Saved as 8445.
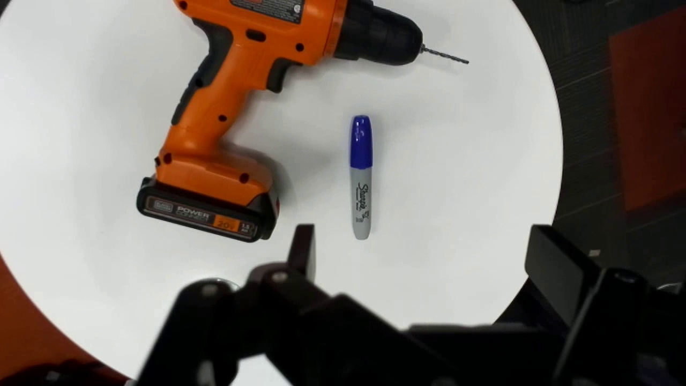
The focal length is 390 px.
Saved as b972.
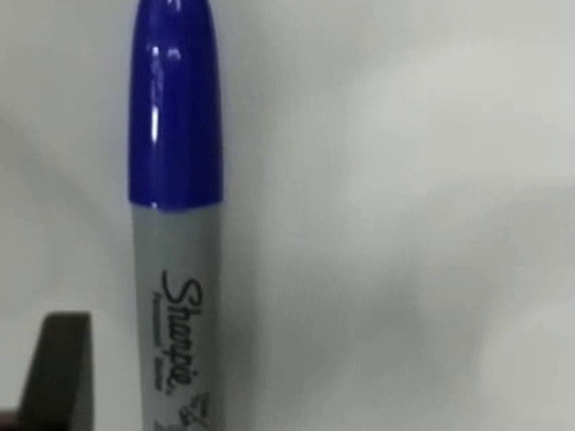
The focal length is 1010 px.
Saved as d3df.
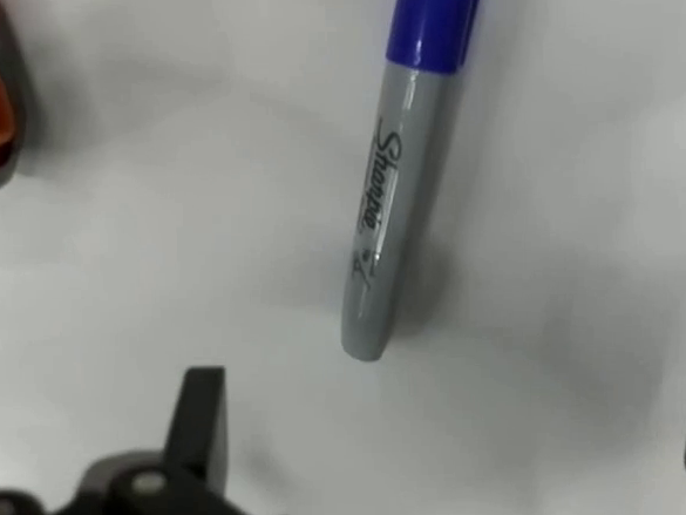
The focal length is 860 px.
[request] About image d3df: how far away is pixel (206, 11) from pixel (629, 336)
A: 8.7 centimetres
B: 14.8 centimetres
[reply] B
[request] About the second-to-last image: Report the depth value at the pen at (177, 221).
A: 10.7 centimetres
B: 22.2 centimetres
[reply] B
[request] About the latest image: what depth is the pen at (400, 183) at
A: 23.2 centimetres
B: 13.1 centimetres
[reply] A
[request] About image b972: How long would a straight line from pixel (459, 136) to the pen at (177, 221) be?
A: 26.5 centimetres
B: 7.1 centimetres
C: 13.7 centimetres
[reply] B
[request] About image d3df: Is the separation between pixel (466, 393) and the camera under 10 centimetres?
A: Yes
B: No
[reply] B
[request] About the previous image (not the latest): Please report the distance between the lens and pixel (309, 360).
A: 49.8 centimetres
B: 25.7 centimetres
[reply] B
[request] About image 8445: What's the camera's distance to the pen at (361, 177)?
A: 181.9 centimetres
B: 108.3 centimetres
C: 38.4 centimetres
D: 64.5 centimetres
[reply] C
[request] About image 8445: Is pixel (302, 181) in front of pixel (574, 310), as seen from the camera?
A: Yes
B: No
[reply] B
